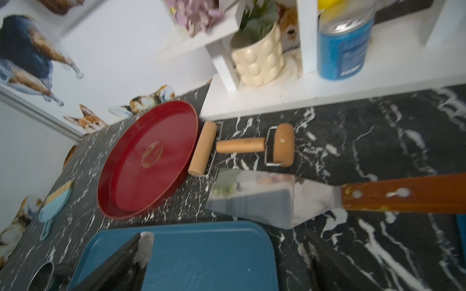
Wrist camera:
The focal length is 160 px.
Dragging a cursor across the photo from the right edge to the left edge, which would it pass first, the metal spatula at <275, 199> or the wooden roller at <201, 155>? the metal spatula
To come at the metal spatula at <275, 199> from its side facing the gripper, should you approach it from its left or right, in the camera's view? left
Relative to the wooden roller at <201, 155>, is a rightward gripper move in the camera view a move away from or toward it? away from
